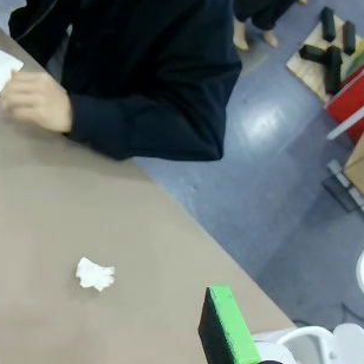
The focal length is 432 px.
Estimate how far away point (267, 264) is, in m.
1.728
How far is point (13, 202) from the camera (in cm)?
65.1
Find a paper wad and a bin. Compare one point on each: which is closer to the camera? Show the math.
Paper wad: pixel (95, 274), depth ≈ 63.4 cm
Bin: pixel (331, 345), depth ≈ 53.5 cm
Compare the depths: 53.5 < 63.4
Answer: bin
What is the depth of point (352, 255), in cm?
184.7
